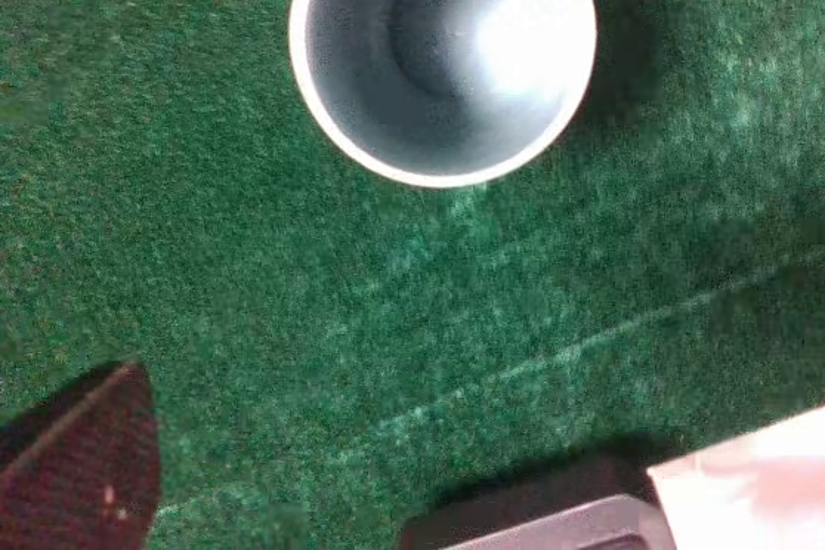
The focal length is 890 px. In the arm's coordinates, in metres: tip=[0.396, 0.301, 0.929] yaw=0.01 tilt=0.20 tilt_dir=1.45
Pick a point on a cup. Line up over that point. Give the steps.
Cup: pixel (441, 14)
Spot straight below the gripper: (472, 169)
Error right in the image ≈ -0.010 m
Error up in the image ≈ 0.056 m
Image right, in the arm's axes = (cos(yaw), sin(yaw)) = (cos(0.01), sin(0.01)) = (1.000, 0.010)
Image up, in the arm's axes = (-sin(yaw), cos(yaw)) = (-0.010, 1.000)
Move = error right × image right + error up × image up = -0.010 × (1.000, 0.010) + 0.056 × (-0.010, 1.000) = (-0.011, 0.056) m
New position = tip + move = (0.396, 0.301) + (-0.011, 0.056) = (0.385, 0.357) m
Length of the move = √((-0.011)² + 0.056²) = 0.057 m
Lined up before moving (within 0.02 m)? 0.057 ≥ 0.02, so no
